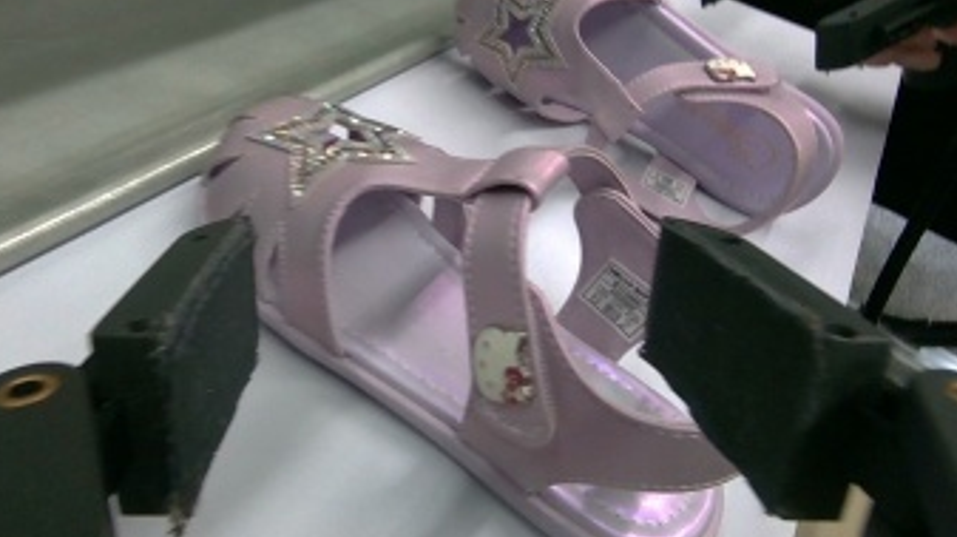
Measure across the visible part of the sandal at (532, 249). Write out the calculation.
True size ≈ 8.2 cm
Edge pixels: (406, 421), (603, 153)
Size in pixels = √((603 - 406)² + (421 - 153)²) = 333 px
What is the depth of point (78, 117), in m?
0.225
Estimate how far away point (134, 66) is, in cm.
25.5
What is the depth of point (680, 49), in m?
0.246
